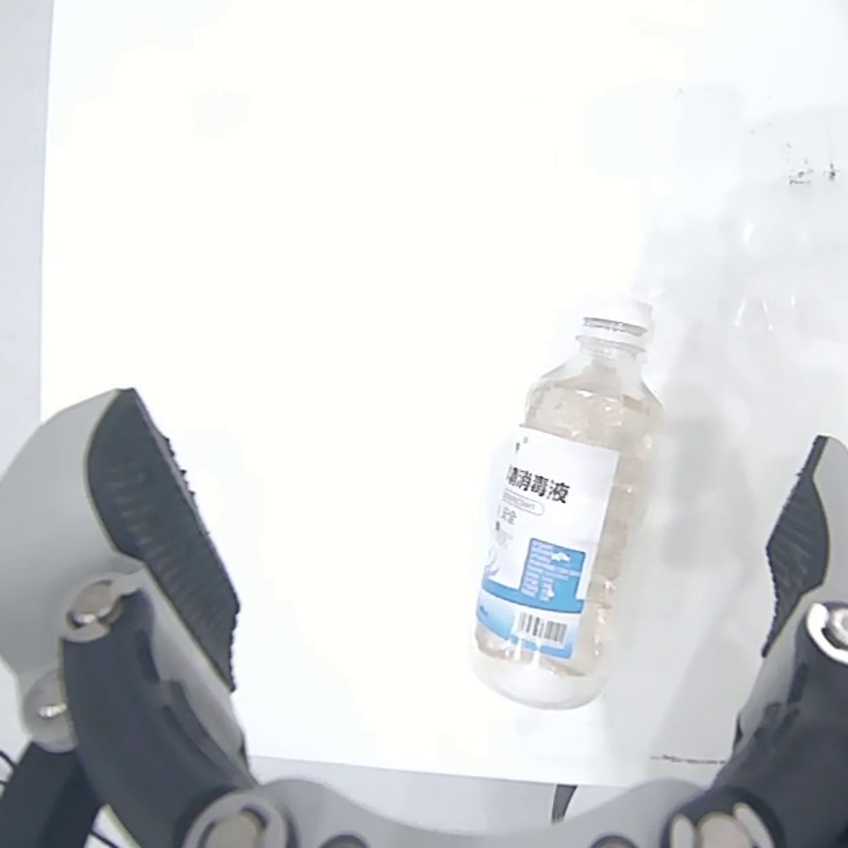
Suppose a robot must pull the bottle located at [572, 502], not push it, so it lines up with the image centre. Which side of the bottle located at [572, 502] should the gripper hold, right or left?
Left
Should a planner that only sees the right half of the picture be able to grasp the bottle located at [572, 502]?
Yes
